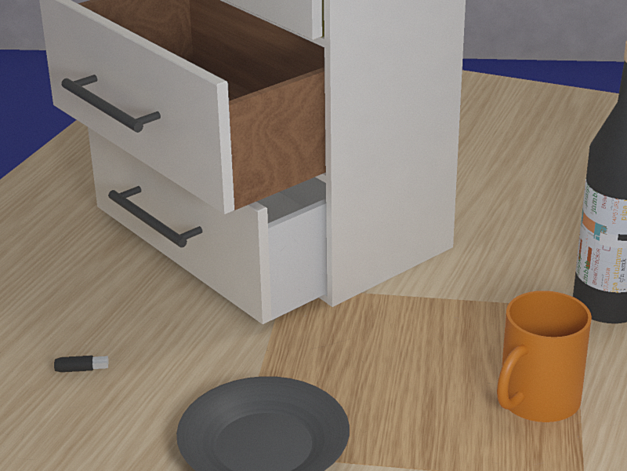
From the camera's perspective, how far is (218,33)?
1.461m

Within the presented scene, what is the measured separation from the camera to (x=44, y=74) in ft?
12.303

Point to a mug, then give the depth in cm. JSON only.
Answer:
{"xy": [543, 362], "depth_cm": 115.5}

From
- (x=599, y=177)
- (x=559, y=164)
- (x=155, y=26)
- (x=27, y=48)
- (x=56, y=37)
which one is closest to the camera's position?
(x=599, y=177)

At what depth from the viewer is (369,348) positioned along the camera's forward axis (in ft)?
4.248

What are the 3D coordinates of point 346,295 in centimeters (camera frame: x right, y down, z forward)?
(3.6, 6.5, 136.7)

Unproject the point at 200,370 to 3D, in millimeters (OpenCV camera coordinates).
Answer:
(-114, 136, 1268)

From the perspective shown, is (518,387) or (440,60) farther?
(440,60)

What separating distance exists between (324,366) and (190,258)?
8.59 inches

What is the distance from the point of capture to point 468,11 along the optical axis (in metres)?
3.725

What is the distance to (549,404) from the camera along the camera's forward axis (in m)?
1.179

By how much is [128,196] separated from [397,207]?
30.5cm

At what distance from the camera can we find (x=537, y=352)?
115.2 centimetres

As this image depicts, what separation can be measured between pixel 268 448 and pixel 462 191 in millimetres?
537

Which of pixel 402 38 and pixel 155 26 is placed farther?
pixel 155 26

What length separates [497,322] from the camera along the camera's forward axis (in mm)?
1331

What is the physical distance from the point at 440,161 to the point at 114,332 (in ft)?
1.308

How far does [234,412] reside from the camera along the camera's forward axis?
119.8 cm
